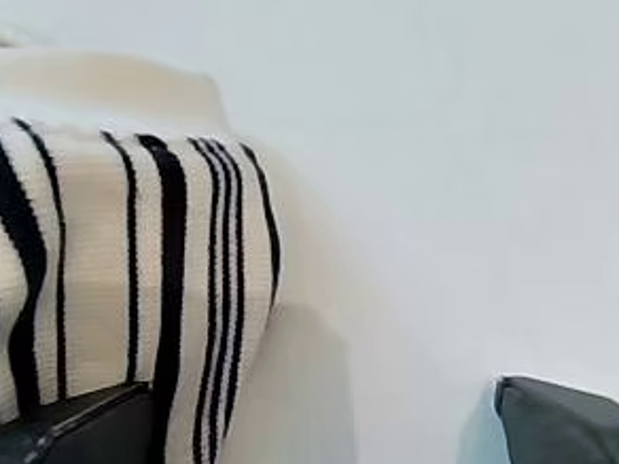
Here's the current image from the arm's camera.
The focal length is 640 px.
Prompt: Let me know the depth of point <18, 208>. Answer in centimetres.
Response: Roughly 8.3 cm.

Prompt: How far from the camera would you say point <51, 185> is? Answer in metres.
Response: Roughly 0.087 m.

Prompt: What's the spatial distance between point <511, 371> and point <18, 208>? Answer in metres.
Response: Roughly 0.080 m.

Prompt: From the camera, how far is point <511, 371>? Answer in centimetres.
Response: Roughly 10.9 cm.

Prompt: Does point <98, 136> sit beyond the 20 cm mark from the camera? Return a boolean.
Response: False

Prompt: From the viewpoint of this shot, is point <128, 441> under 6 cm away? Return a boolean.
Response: False

